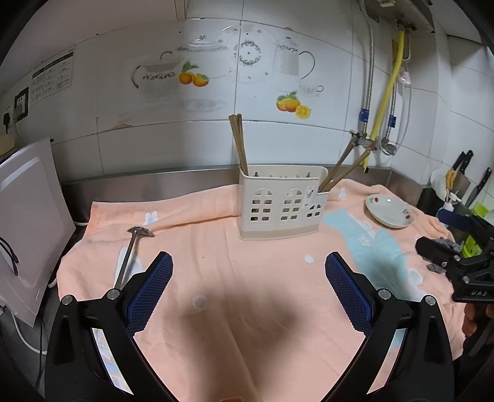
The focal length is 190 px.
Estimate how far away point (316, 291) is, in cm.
28.2
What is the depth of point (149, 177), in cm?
38.3
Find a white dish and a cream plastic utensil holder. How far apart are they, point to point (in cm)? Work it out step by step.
White dish: pixel (390, 211), depth ≈ 50.8 cm
Cream plastic utensil holder: pixel (280, 203), depth ≈ 35.9 cm
Offset in the image plane ≈ 41.4 cm
Depth offset = 50.8 - 35.9 = 14.9 cm
Straight-line distance = √(offset in the image plane² + depth offset²) = √(41.4² + 14.9²) = 44.0 cm
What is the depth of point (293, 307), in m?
0.255
